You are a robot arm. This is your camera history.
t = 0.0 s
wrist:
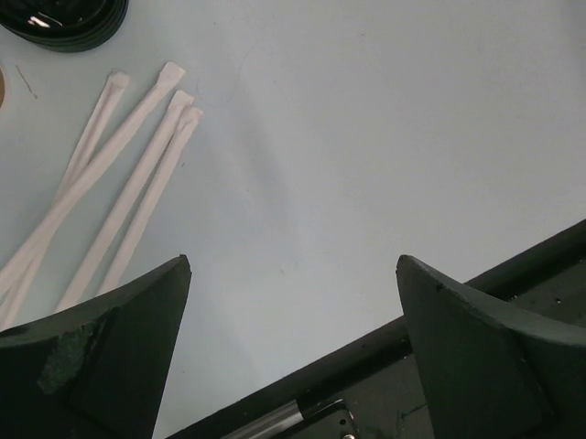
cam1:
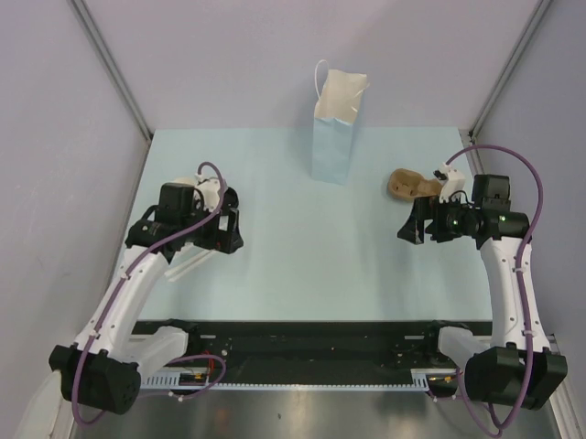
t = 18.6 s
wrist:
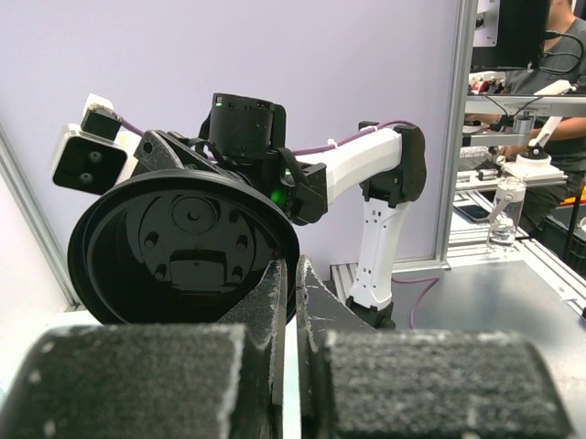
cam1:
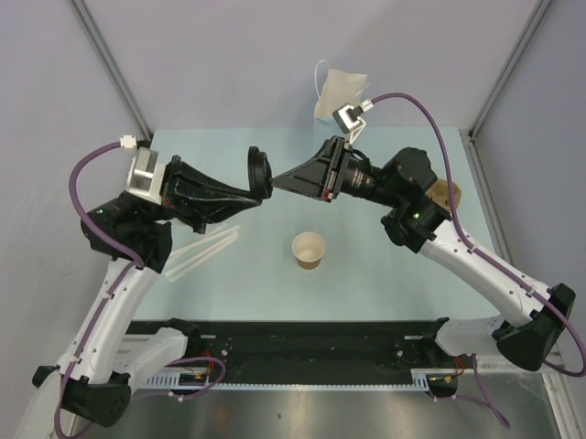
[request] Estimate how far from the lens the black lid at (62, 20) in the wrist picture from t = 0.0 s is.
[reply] 0.223 meters
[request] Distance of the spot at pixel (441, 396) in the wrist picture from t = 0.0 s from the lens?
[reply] 0.104 meters
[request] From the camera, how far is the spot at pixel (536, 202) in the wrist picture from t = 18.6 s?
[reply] 1.612 meters
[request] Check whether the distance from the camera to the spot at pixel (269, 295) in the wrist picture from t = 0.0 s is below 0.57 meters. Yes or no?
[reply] Yes
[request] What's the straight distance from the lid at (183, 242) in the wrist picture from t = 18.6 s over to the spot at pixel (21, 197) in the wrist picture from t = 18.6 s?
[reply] 0.933 meters
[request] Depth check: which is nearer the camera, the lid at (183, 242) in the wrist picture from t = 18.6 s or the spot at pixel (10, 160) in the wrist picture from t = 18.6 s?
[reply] The lid at (183, 242) in the wrist picture from t = 18.6 s
